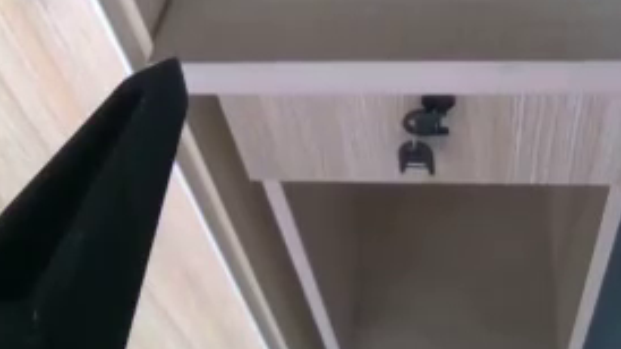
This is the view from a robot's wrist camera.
**Question:** Depth of pixel x=214, y=320 from the viewer? Use centimetres. Roughly is fine.
**Answer:** 75 centimeters

**Question:** Find out if pixel x=456, y=193 is farther than 50 centimeters from the camera
**Answer:** Yes

**Question:** Is pixel x=492, y=329 less than 60 centimeters away from where the picture was taken?
**Answer:** No

